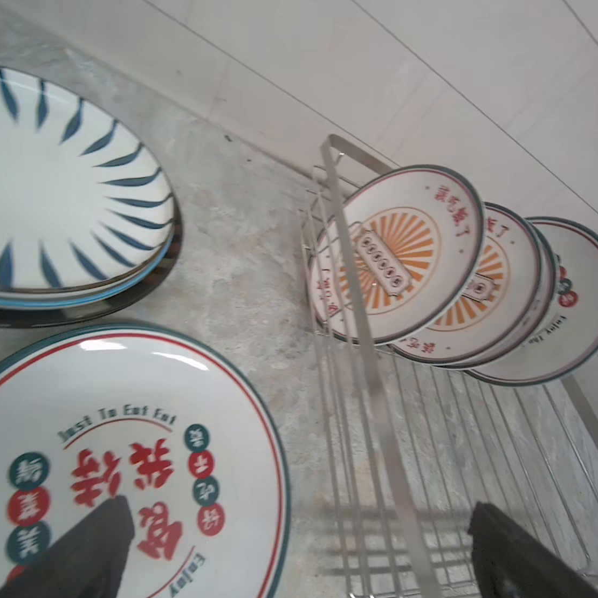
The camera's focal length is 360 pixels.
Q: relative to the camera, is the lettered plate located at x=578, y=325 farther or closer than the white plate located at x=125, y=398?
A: Farther.
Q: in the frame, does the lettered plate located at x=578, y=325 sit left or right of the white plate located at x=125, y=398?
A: Right.
